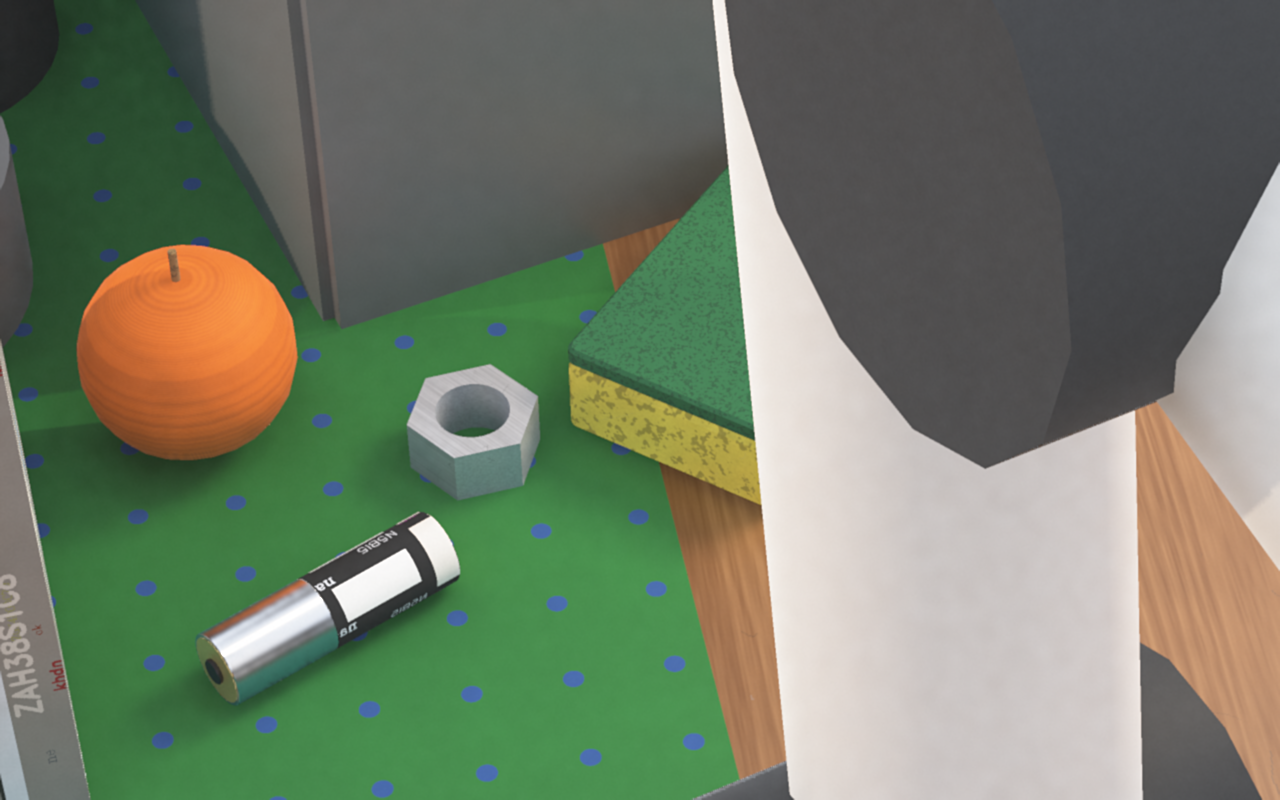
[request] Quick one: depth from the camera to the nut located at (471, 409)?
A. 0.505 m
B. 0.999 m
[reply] B
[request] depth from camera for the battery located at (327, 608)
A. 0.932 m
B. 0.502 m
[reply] A
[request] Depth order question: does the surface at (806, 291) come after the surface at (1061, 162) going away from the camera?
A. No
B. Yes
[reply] B
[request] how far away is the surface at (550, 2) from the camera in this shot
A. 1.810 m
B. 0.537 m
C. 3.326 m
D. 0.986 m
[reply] D
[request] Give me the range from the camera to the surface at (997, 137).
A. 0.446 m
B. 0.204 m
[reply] A
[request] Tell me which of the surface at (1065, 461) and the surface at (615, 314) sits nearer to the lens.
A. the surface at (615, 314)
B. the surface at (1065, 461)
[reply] B
